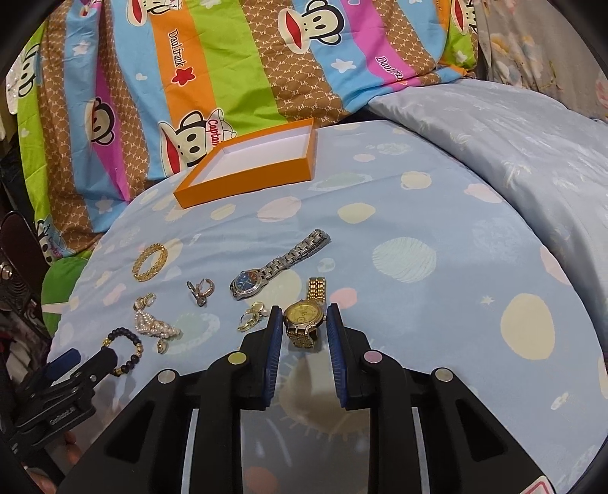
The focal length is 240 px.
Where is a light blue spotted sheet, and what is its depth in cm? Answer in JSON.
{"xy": [429, 265], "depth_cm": 15.6}
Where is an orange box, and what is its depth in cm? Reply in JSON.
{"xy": [273, 157], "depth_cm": 36.3}
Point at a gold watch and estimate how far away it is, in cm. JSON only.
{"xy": [304, 316], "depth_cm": 12.2}
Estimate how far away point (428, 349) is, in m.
0.117
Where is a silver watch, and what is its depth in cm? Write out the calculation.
Position in the image: (250, 282)
Endpoints: (231, 292), (329, 237)
Span in pixels = √((329 - 231)² + (292 - 237)²) = 112 px
True span ≈ 9.1 cm
Depth = focal length · true span / span in pixels = 240 · 9.1 / 112 = 19.5 cm
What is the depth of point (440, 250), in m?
0.162
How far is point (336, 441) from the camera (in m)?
0.095
